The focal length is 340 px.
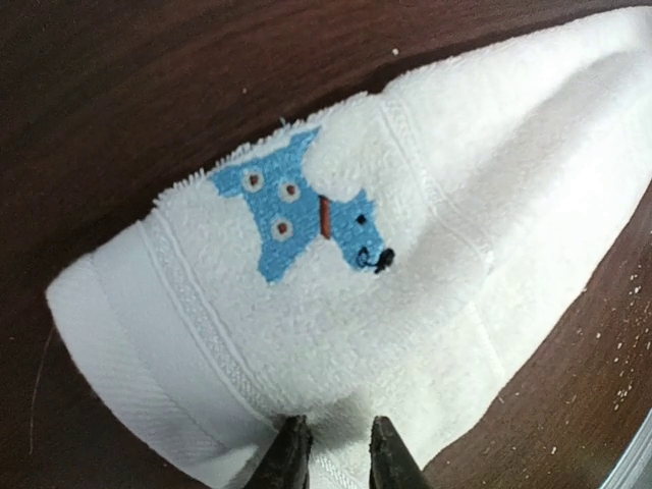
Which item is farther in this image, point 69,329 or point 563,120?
point 563,120

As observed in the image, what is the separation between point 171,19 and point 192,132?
3.7cm

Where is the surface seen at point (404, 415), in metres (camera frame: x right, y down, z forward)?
(0.023, 0.052, 0.102)

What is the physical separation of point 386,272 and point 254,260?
1.41 inches

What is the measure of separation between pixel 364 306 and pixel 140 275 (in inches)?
2.29

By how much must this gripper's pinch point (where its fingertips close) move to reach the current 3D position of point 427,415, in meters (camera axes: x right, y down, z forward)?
(0.031, 0.002, 0.013)

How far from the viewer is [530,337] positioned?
123 millimetres

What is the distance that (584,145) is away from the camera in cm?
11.3

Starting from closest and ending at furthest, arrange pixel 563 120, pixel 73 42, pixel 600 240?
pixel 73 42 → pixel 563 120 → pixel 600 240

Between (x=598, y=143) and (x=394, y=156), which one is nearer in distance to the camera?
(x=394, y=156)

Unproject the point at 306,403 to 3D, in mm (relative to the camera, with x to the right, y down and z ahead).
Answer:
(-8, 41, 87)

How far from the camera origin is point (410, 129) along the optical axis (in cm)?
9.4

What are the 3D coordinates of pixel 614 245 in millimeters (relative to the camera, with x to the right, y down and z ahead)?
(163, -6, 154)

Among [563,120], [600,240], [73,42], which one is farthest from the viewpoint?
[600,240]

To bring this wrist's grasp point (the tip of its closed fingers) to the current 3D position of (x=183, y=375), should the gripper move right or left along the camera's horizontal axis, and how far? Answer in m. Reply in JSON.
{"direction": "left", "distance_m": 0.039}

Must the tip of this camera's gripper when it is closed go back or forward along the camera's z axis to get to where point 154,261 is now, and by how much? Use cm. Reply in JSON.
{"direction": "back", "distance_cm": 1.9}

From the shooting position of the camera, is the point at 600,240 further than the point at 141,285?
Yes

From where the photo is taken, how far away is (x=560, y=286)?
128 mm

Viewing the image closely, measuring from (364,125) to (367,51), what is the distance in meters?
0.028

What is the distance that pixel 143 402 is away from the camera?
7.4 centimetres

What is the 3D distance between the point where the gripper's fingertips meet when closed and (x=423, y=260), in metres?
0.057

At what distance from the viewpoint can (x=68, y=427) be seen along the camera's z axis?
72mm

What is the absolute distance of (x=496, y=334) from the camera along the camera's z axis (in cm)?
11.4

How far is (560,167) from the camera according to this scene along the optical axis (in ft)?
0.352

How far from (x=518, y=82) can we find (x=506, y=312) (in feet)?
0.294

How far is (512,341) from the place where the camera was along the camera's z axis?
11.8 cm

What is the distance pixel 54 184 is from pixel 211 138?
4.5 centimetres
